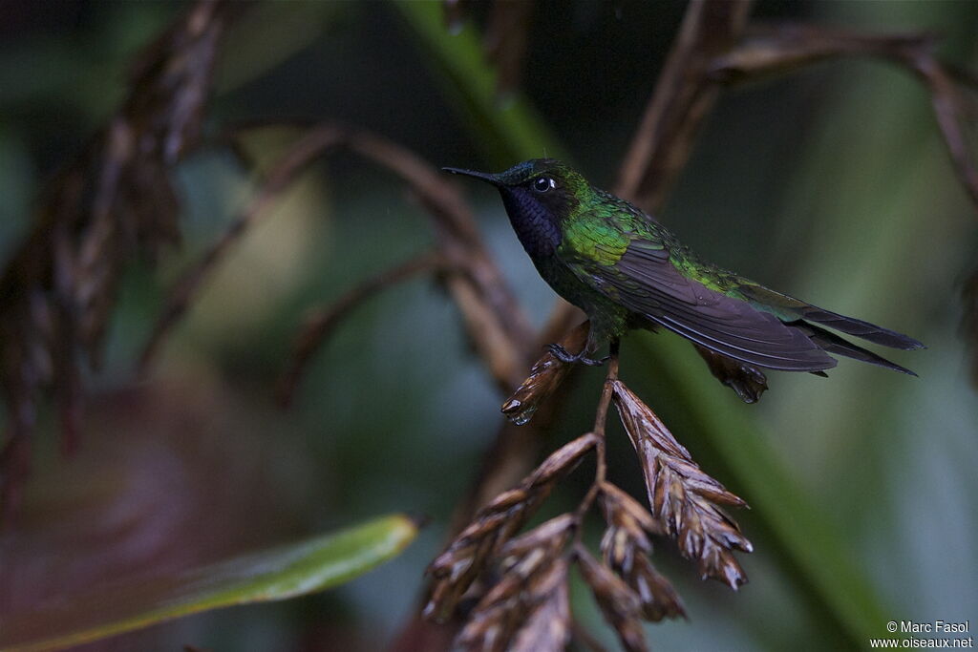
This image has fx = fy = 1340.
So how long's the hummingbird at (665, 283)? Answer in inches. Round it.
5 inches
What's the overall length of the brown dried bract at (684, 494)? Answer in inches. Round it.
2 inches
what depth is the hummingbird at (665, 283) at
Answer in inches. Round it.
12 inches
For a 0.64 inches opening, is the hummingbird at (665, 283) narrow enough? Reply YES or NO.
NO
